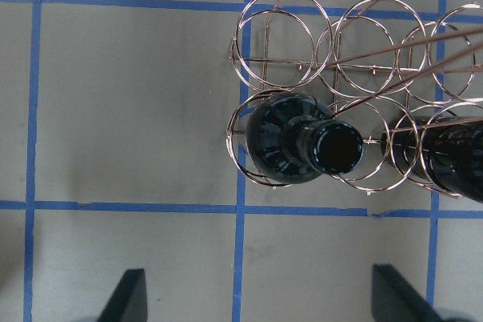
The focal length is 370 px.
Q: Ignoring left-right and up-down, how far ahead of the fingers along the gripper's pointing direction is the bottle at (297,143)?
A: approx. 6.5 cm
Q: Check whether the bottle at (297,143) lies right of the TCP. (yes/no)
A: yes
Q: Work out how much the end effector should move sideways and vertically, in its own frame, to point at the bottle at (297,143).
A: right 2.8 cm / up 4.9 cm
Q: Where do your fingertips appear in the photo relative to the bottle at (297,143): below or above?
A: below
